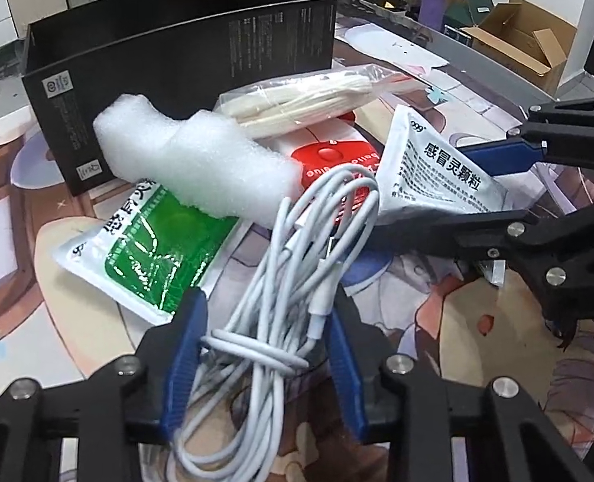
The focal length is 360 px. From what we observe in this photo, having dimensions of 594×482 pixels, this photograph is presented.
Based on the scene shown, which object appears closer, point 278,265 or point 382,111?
point 278,265

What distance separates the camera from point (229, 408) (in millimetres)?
115

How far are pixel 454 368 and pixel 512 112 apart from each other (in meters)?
0.234

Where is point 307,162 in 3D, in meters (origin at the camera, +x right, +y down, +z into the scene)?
(0.005, -0.035, 0.160)

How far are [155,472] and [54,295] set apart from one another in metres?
0.089

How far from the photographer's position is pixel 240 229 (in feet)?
0.536

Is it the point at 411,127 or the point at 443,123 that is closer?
the point at 411,127

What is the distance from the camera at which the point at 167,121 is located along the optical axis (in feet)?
0.456

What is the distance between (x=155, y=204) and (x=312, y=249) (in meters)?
0.079

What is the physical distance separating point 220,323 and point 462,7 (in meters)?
1.500

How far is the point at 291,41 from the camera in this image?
18.5cm

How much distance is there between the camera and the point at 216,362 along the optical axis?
0.116 m

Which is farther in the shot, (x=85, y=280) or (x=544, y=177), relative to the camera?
(x=544, y=177)

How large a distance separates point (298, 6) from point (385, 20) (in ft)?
0.950

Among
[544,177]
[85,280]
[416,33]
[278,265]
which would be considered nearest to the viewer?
[278,265]

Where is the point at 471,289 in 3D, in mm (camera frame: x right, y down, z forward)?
(79, 23, 150)

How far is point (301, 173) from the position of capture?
0.142 m

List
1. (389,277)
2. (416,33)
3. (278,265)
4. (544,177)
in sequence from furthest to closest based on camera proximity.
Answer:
(416,33), (544,177), (389,277), (278,265)

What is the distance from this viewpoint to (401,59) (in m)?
0.293

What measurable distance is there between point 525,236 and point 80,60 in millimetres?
195

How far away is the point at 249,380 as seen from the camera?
0.117 meters

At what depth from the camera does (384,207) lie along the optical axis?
0.143 metres

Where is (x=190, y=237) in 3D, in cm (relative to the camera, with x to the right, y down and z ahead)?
(-4.5, -0.1, 14.7)
